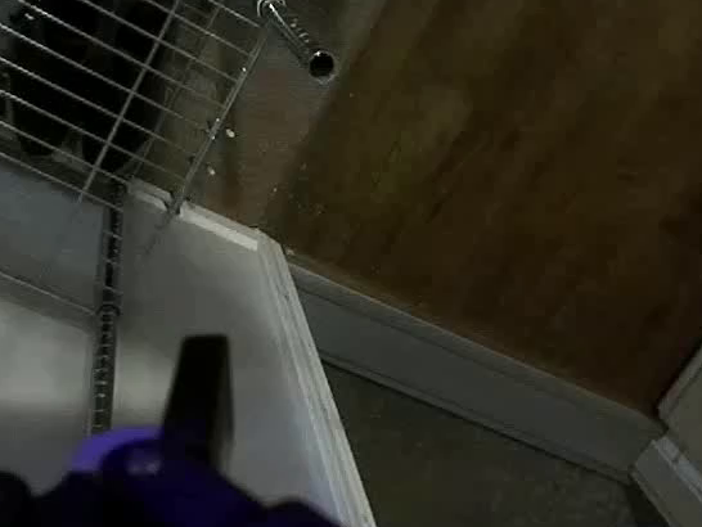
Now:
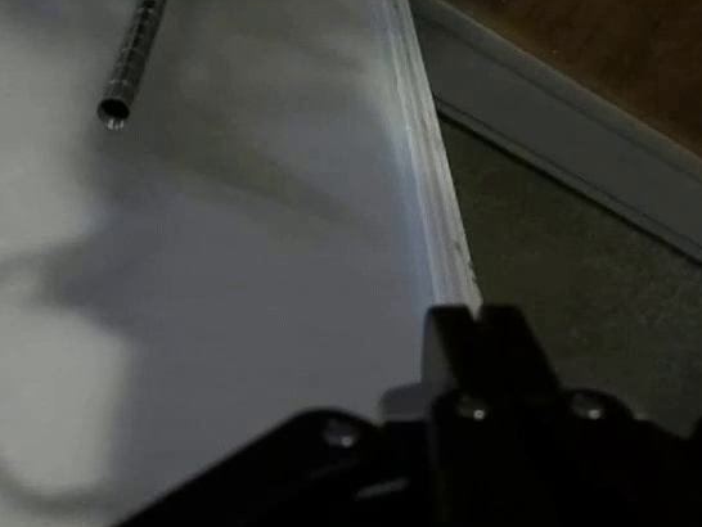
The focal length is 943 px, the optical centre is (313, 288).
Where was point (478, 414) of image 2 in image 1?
on the gripper
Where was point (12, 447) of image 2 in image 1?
out of view
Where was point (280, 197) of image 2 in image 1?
hidden
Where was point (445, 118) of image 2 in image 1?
[338, 371]
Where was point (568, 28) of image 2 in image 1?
[429, 285]
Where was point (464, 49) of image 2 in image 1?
[345, 313]
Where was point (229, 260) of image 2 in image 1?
out of view
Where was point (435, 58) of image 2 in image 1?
[322, 321]
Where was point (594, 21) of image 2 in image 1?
[449, 277]
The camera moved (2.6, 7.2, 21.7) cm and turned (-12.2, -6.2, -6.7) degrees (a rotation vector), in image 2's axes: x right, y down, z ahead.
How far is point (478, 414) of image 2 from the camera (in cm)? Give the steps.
In image 1: it moves with the camera, so can't triangulate
Depth ≈ 12.7 cm
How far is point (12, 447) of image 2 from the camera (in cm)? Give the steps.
In image 1: out of view, so can't triangulate
Depth ≈ 42.2 cm
